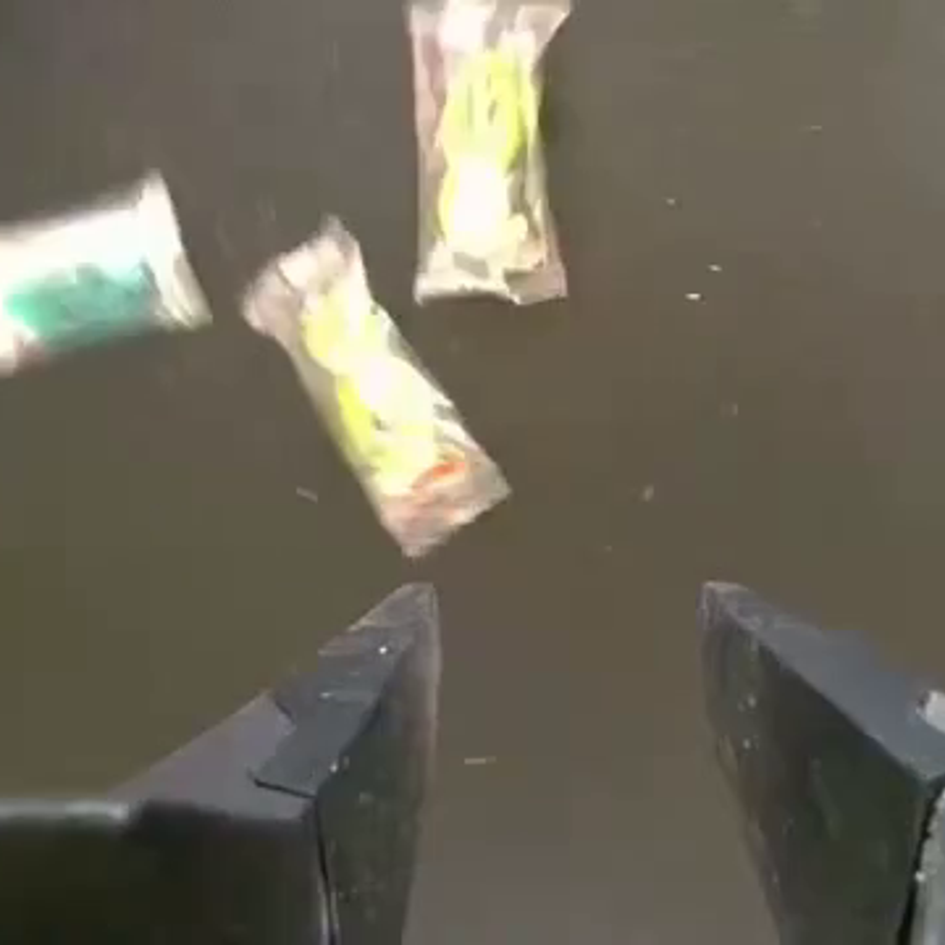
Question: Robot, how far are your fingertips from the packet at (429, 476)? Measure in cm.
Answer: ~11.1 centimetres.

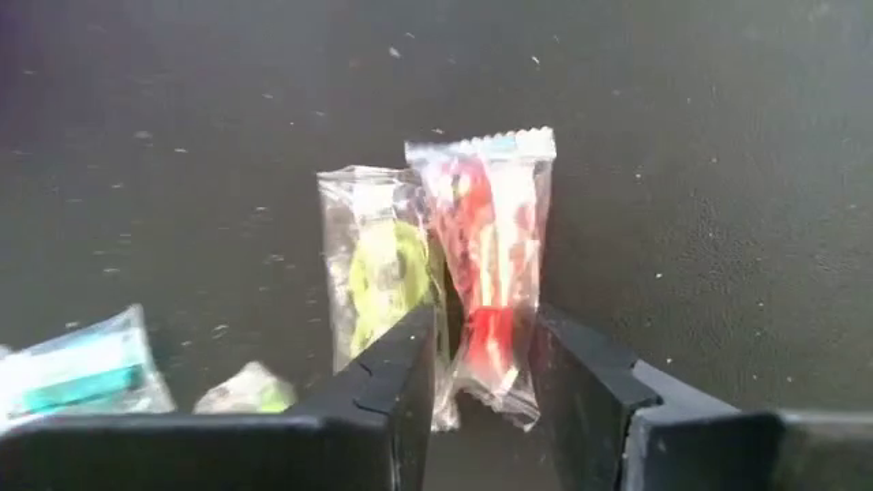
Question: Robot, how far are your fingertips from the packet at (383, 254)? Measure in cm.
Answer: ~3.0 centimetres.

